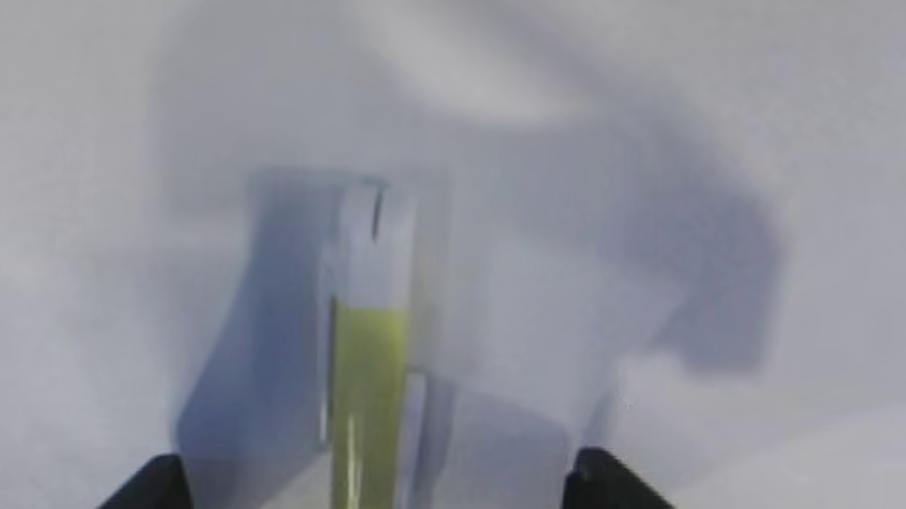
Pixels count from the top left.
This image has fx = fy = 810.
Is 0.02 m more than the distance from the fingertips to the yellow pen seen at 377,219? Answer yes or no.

No

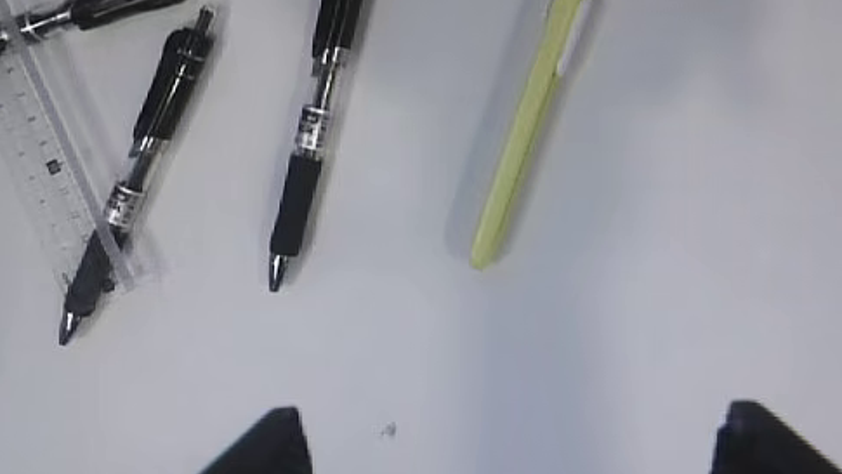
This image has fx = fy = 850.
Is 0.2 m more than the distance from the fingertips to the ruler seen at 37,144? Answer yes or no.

No

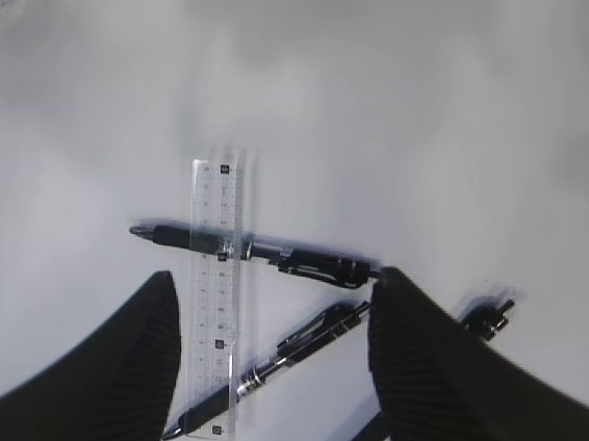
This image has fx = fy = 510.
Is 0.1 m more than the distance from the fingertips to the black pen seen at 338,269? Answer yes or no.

No

